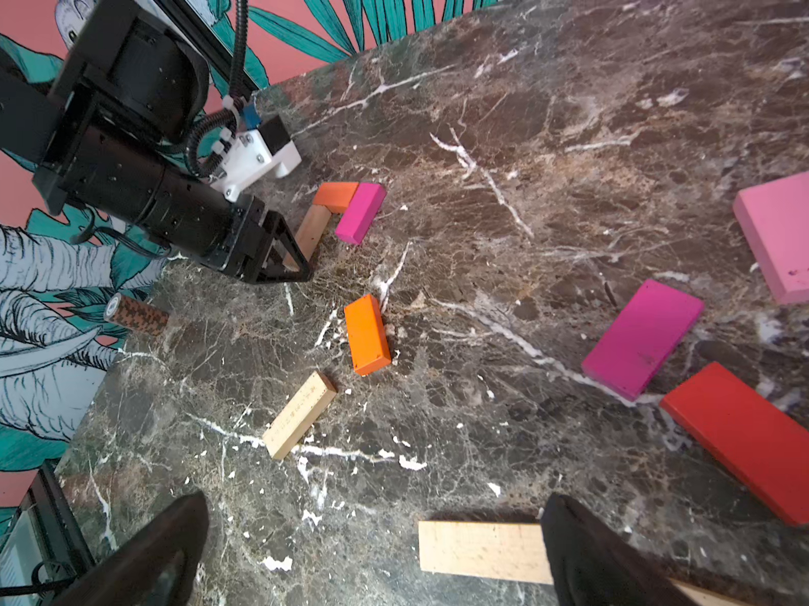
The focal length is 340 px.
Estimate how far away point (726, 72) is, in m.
0.230
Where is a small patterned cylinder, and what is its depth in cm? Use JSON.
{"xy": [134, 316], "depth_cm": 47.9}
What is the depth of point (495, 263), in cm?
26.8
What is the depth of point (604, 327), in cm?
21.3
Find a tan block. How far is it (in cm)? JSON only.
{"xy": [479, 552], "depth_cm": 19.2}
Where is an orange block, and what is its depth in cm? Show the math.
Position in the image: (366, 335)
Edge pixels: (358, 299), (375, 371)
Apparent size = √((375 - 358)² + (371 - 299)²) = 74 px
True size ≈ 6.3 cm
Depth = focal length × true size / apparent size = 340 × 6.3 / 74 = 28.9 cm
